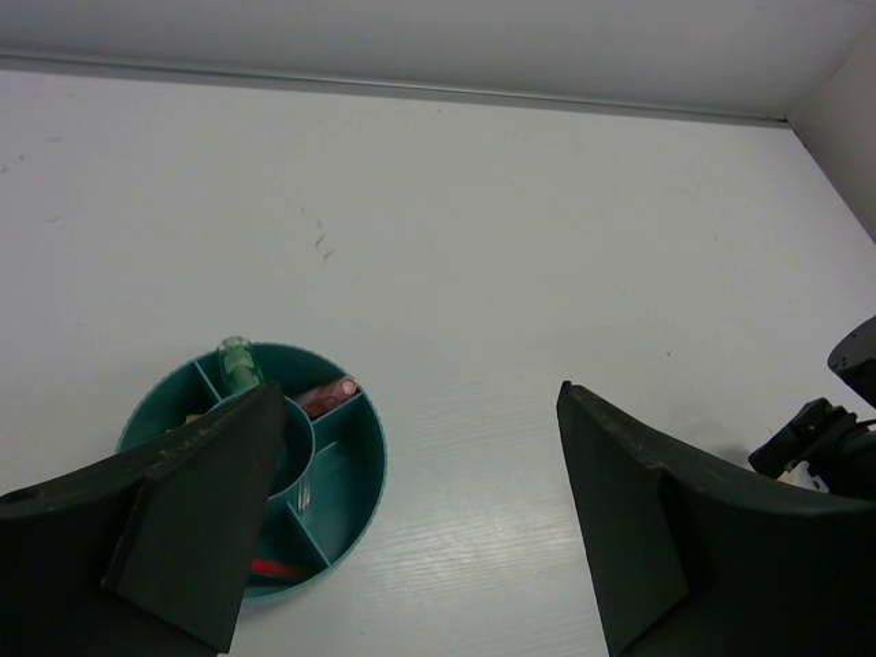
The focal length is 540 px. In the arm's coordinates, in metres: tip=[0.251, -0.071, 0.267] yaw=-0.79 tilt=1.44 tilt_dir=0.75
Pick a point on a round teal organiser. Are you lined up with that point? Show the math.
Round teal organiser: at (345, 471)
Going straight down, the gripper lands at: (351, 538)
Offset right in the image ≈ -0.004 m
Offset up in the image ≈ 0.052 m
Image right, in the arm's axes = (cos(yaw), sin(yaw)) = (cos(-0.79), sin(-0.79)) = (0.704, -0.710)
Image up, in the arm's axes = (-sin(yaw), cos(yaw)) = (0.710, 0.704)
Move = offset right · image right + offset up · image up = -0.004 · (0.704, -0.710) + 0.052 · (0.710, 0.704) = (0.034, 0.039) m
Goal = tip + move = (0.251, -0.071) + (0.034, 0.039) = (0.285, -0.032) m
Length of the move = √(0.034² + 0.039²) = 0.052 m
Lined up (within 0.02 m)? 0.052 ≥ 0.02, so no
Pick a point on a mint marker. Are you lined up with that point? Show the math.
Mint marker: at (240, 364)
Going straight down, the gripper lands at: (351, 538)
Offset right in the image ≈ -0.078 m
Offset up in the image ≈ 0.094 m
Image right, in the arm's axes = (cos(yaw), sin(yaw)) = (cos(-0.79), sin(-0.79)) = (0.704, -0.710)
Image up, in the arm's axes = (-sin(yaw), cos(yaw)) = (0.710, 0.704)
Move = offset right · image right + offset up · image up = -0.078 · (0.704, -0.710) + 0.094 · (0.710, 0.704) = (0.012, 0.122) m
Goal = tip + move = (0.251, -0.071) + (0.012, 0.122) = (0.263, 0.051) m
Length of the move = √(0.012² + 0.122²) = 0.123 m
Lined up (within 0.02 m)? 0.123 ≥ 0.02, so no
